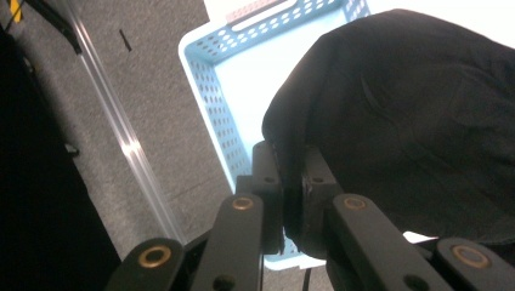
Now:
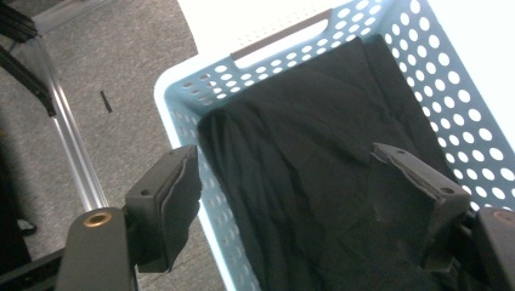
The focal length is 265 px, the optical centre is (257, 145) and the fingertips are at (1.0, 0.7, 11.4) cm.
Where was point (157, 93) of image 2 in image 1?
[179, 50]
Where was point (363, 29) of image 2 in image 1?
[328, 0]
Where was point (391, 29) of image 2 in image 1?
[348, 1]
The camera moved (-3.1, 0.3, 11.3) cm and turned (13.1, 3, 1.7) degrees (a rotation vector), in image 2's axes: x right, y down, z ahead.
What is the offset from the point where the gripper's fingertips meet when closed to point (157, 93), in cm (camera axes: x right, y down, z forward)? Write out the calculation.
Same point in image 1: (179, 50)
Lens distortion: small, but the parallax is too slight for a reliable depth
Depth by eye ≈ 19.4 cm
Right of the camera = (x − centre x) × depth ÷ focal length = (157 − 257) × 19.4 ÷ 265 = -7.3 cm
Down from the camera = (y − centre y) × depth ÷ focal length = (93 − 145) × 19.4 ÷ 265 = -3.8 cm
From the fingertips = (right, down, depth) − fingertips = (-7.3, -3.8, 19.4) − (1.0, 0.7, 11.4) = (-8.3, -4.5, 8.0) cm
Would the fingertips close on that exact spot? no
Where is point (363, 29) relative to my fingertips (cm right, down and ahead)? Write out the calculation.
Same point in image 1: (328, 0)
Lens distortion: small
Without the rotation = (328, 0) rotated by (-13.1, -3, -1.7) degrees = (305, 71)
Shift in x = 305 − 363 = -58 px
Pixels from centre = 305 − 257 = 48 px
Depth = (focal length × move right − pixels from centre × move ahead) ÷ shift = (265 × (-3.1) − 48 × 11.3) ÷ (-58) = (-821.5 − 542.4) ÷ (-58) = -1363.9 ÷ (-58) = 23.5 cm
Right of the camera ≈ 9.5 cm
Down from the camera ≈ -10.4 cm
From the fingertips = (right, down, depth) − fingertips = (9.5, -10.4, 23.5) − (1.0, 0.7, 11.4) = (8.5, -11.1, 12.1) cm
Would the fingertips close on that exact spot? no
